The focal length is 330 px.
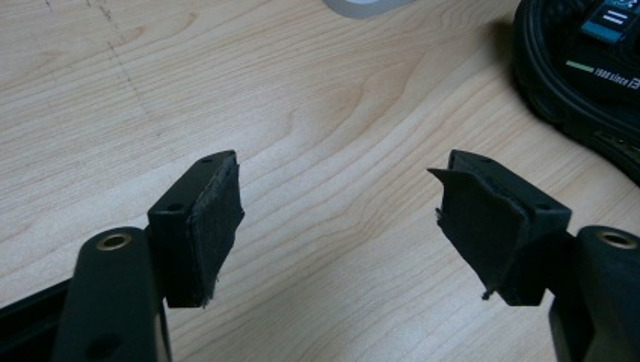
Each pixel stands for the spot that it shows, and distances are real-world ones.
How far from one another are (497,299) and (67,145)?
0.738 feet

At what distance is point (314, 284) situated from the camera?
5.91 inches

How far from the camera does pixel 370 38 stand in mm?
227

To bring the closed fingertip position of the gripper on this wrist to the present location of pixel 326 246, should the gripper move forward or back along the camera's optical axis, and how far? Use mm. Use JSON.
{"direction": "forward", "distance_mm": 51}

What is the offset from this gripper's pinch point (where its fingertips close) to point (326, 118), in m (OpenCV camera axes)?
(-0.001, -0.032, 0.084)

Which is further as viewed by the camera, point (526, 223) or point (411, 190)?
point (411, 190)

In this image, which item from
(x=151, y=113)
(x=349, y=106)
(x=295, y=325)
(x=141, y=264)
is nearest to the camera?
(x=141, y=264)

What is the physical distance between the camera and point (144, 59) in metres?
0.190

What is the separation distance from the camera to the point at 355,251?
160mm

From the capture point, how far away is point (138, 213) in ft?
0.496

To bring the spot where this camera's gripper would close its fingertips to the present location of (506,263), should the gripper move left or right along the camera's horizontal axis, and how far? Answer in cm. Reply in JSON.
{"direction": "right", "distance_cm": 4.0}

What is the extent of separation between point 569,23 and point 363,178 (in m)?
0.176

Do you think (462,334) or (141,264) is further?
(462,334)

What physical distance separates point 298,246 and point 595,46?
0.210m

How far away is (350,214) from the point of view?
0.549ft

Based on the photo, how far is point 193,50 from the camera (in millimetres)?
198

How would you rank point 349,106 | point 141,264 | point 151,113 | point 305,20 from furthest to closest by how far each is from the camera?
point 305,20 > point 349,106 > point 151,113 > point 141,264

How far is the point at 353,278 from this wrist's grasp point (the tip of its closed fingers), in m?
0.069

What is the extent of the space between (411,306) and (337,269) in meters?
0.038

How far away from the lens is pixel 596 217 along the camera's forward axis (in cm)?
19.1

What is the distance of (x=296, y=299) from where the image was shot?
14.6cm

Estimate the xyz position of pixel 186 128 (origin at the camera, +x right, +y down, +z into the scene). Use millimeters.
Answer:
(-71, -28, 174)

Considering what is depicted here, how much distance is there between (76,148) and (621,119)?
0.301m

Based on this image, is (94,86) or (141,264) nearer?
(141,264)

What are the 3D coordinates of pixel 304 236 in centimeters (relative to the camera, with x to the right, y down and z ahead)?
(-0.8, 2.7, 15.9)

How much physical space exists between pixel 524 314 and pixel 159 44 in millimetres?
249

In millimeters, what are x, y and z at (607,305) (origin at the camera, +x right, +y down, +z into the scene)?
(47, 20, 53)
